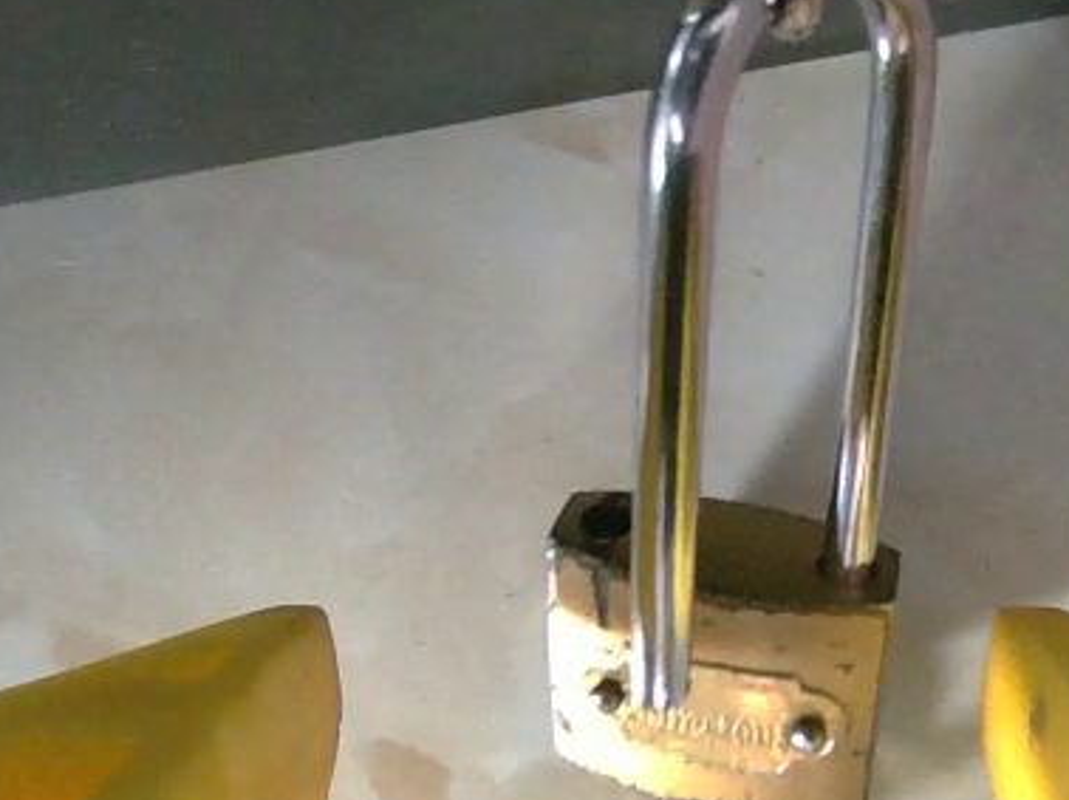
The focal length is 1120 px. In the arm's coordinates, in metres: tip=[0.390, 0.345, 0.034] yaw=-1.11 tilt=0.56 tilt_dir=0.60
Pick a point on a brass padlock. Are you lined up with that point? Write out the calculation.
Brass padlock: at (719, 628)
Where the gripper would land: (661, 663)
Offset right in the picture: about 0.005 m
Offset up in the picture: about 0.003 m
Picture right, in the arm's axes = (cos(yaw), sin(yaw)) = (cos(-1.11), sin(-1.11)) = (0.445, -0.896)
Picture up, in the arm's axes = (-sin(yaw), cos(yaw)) = (0.896, 0.445)
Move = offset right * picture right + offset up * picture up = 0.005 * (0.445, -0.896) + 0.003 * (0.896, 0.445) = (0.005, -0.003) m
Target = tip + move = (0.390, 0.345) + (0.005, -0.003) = (0.395, 0.342) m
Distance to move = sqrt(0.005^2 + (-0.003)^2) = 0.006 m
Lined up (within 0.02 m)? 0.006 < 0.02, so yes
